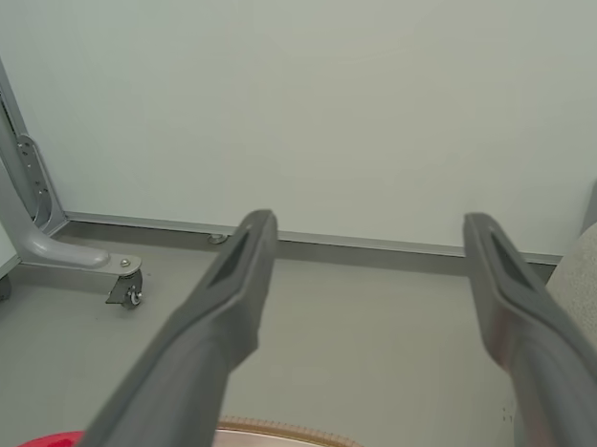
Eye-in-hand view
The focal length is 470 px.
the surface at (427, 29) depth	23.3 inches
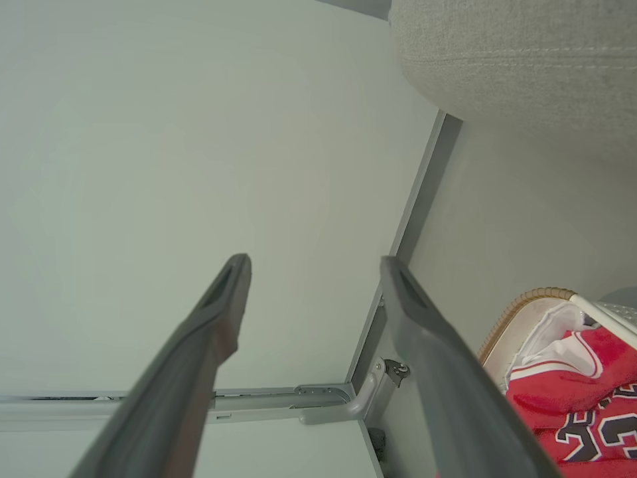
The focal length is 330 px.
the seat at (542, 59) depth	7.3 inches
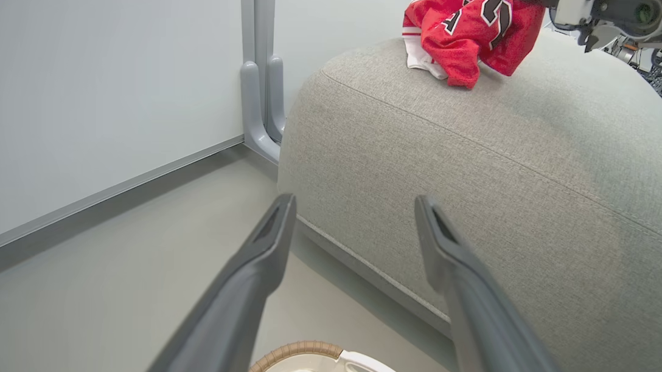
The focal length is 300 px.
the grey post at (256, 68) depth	23.5 inches
